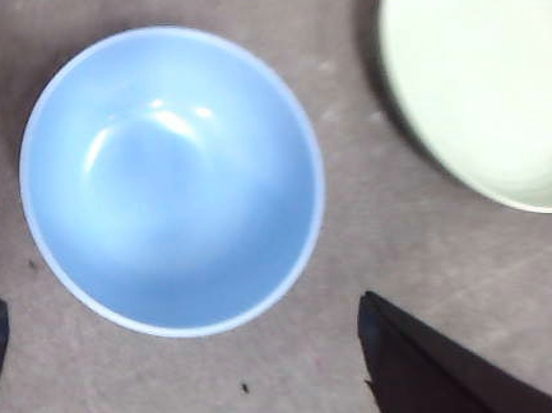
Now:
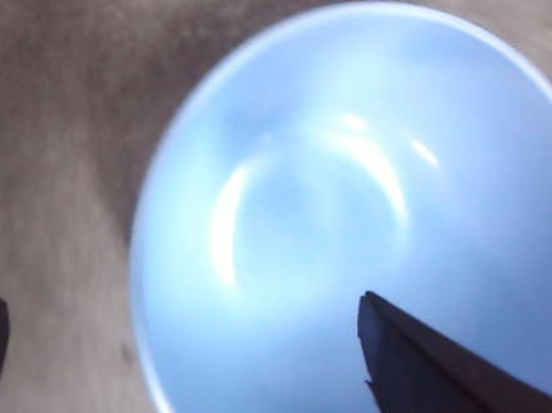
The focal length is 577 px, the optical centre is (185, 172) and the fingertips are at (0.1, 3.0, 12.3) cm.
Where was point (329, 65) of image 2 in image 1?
[143, 68]
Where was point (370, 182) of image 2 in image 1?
[183, 140]
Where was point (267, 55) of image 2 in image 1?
[97, 60]
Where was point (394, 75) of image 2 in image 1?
[187, 74]
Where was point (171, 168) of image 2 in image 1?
[44, 136]
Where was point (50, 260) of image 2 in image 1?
out of view
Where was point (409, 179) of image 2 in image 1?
[207, 136]
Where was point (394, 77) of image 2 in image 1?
[184, 74]
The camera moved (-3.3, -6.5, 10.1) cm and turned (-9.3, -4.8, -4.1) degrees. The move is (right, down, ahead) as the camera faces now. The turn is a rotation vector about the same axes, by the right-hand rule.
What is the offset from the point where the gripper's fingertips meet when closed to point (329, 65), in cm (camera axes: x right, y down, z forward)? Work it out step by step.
Match in image 1: (143, 68)
Lens distortion: small
With the camera's turn undone = (143, 68) rotated by (9.3, 4.8, 4.1) degrees = (202, -33)
Shift in x = 202 - 329 = -127 px
Pixels from centre = 202 - 185 = 17 px
Depth = (focal length * move right - pixels from centre * move ahead) / shift = (577 * (-3.3) - 17 * 10.1) / (-127) = (-1904.1 - 171.7) / (-127) = -2075.8 / (-127) = 16.3 cm
Right of the camera = (x - centre x) * depth / focal length = (329 - 185) * 16.3 / 577 = 4.1 cm
Down from the camera = (y - centre y) * depth / focal length = (65 - 172) * 16.3 / 577 = -3.0 cm
From the fingertips = (right, down, depth) - fingertips = (4.1, -3.0, 16.3) - (0.1, 3.0, 12.3) = (4.0, -6.0, 4.0) cm
Between the fingers? no
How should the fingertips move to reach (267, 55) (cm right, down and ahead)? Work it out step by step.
Match in image 1: (97, 60)
Lens distortion: small
With the camera's turn undone = (97, 60) rotated by (9.3, 4.8, 4.1) degrees = (155, -44)
Shift in x = 155 - 267 = -112 px
Pixels from centre = 155 - 185 = -30 px
Depth = (focal length * move right - pixels from centre * move ahead) / shift = (577 * (-3.3) - (-30) * 10.1) / (-112) = (-1904.1 - (-303)) / (-112) = -1601.1 / (-112) = 14.3 cm
Right of the camera = (x - centre x) * depth / focal length = (267 - 185) * 14.3 / 577 = 2.0 cm
Down from the camera = (y - centre y) * depth / focal length = (55 - 172) * 14.3 / 577 = -2.9 cm
From the fingertips = (right, down, depth) - fingertips = (2.0, -2.9, 14.3) - (0.1, 3.0, 12.3) = (1.9, -5.9, 2.0) cm
Between the fingers? no
